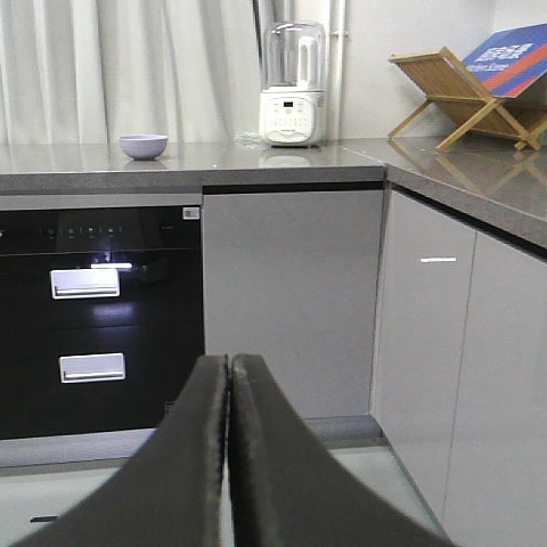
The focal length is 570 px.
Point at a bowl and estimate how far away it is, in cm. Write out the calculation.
Position in the image: (145, 147)
Endpoints: (121, 147), (165, 147)
Size in the image = 165 - 121 = 44 px
Actual size: about 11.4 cm
Distance from the camera = focal length * actual size / size in the image = 570 * 11.4 / 44 = 147.7 cm
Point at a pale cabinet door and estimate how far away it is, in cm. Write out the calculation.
Position in the image: (288, 298)
Endpoints: (204, 302), (375, 304)
Size in the image = sqrt((375 - 204)^2 + (304 - 302)^2) = 171 px
Actual size: about 45.4 cm
Distance from the camera = focal length * actual size / size in the image = 570 * 45.4 / 171 = 151.3 cm
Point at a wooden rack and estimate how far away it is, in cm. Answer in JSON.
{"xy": [454, 98], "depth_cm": 170.2}
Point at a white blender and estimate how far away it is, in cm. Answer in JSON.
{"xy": [293, 86], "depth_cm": 174.3}
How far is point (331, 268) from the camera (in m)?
1.467
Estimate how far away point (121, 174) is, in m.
1.329
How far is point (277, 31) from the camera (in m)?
1.780
